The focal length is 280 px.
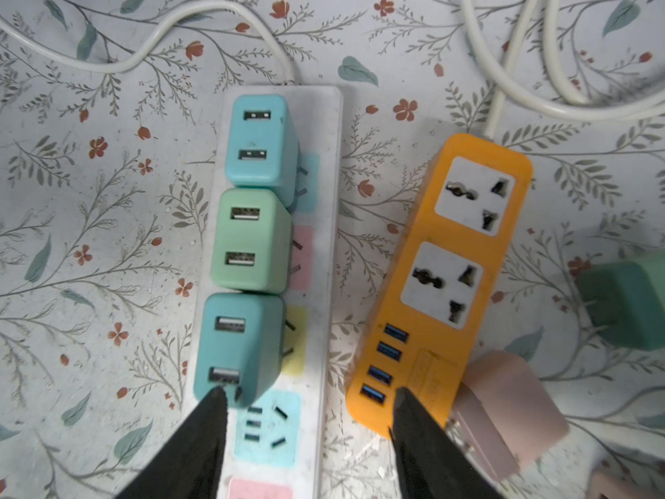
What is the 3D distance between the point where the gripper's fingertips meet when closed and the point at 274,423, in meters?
0.066

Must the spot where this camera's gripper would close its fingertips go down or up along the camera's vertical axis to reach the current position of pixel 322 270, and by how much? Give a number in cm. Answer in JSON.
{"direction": "up", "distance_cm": 3.9}

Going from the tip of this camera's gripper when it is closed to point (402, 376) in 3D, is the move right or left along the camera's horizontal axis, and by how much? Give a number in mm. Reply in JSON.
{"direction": "right", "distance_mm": 42}

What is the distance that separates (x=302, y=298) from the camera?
6.10 inches

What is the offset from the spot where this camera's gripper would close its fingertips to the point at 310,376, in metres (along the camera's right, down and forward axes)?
(-0.006, 0.013, 0.053)

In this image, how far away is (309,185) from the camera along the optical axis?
16.4cm

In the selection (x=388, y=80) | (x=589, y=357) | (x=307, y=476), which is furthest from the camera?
(x=388, y=80)

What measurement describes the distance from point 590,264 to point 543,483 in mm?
121

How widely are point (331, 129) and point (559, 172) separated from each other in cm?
15.1

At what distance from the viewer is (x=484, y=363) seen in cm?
16.3

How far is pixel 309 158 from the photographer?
0.546 ft

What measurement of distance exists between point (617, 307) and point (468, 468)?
15.4 centimetres

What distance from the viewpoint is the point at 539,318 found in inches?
7.09

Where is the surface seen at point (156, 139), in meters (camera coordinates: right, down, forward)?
(-0.136, -0.079, 0.205)

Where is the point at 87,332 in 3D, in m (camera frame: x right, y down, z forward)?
(-0.174, 0.055, 0.186)

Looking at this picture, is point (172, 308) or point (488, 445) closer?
point (488, 445)

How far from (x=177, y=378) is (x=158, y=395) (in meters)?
0.016

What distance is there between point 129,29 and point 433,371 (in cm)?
32.9

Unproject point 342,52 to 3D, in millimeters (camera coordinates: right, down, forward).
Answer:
(7, -139, 210)

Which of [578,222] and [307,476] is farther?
[578,222]

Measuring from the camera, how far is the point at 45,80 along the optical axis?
0.710ft

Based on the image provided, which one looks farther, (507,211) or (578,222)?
(578,222)

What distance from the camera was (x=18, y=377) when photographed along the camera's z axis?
0.599ft

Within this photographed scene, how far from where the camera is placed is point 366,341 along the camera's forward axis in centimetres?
15.3

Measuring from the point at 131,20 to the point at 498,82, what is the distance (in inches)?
11.41

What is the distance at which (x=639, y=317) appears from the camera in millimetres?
154

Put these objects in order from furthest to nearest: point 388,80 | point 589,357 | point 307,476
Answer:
point 388,80
point 589,357
point 307,476
